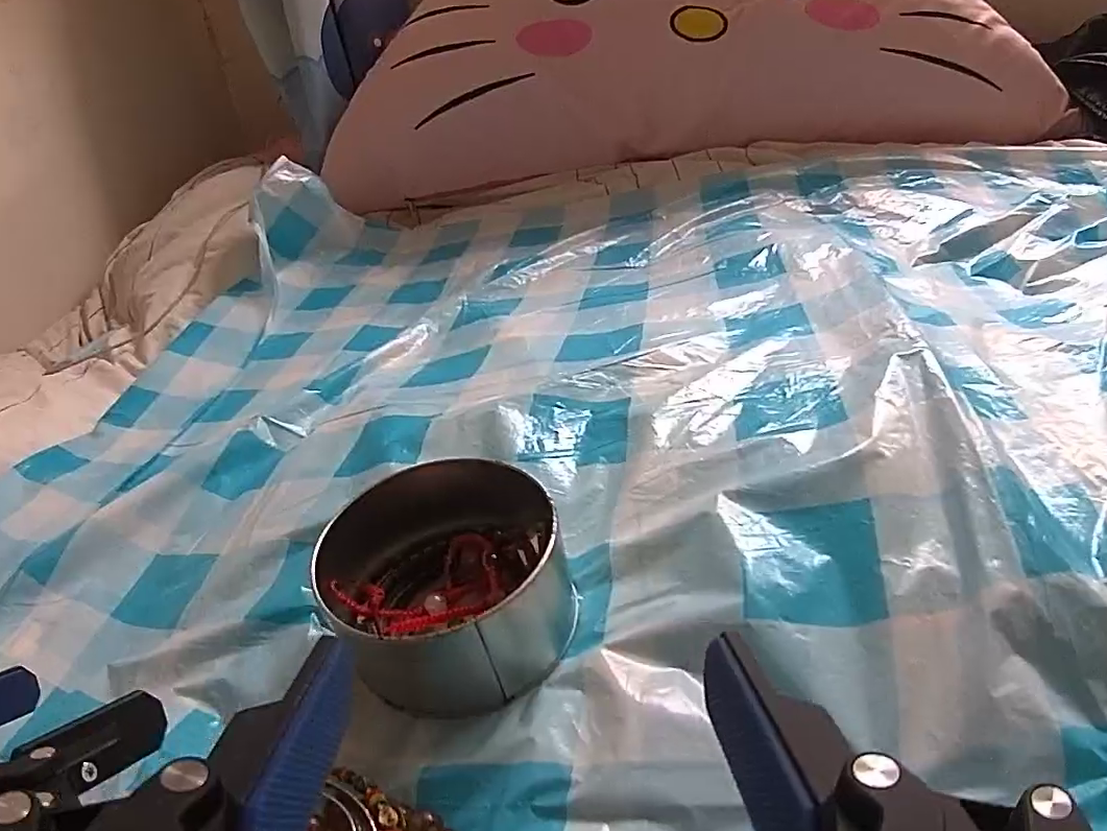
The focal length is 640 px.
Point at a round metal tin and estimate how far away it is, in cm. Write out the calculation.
Pixel: (464, 666)
Endpoints: (317, 619), (566, 564)
Apparent size = sqrt((566 - 317)**2 + (619 - 564)**2) = 255 px
Physical size ~ 9.1 cm
Distance = focal length * physical size / apparent size = 640 * 9.1 / 255 = 22.8 cm
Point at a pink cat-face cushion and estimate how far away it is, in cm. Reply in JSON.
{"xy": [683, 29], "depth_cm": 65.0}
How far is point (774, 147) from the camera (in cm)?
68.2
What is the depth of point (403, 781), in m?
0.206
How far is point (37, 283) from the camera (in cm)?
67.5
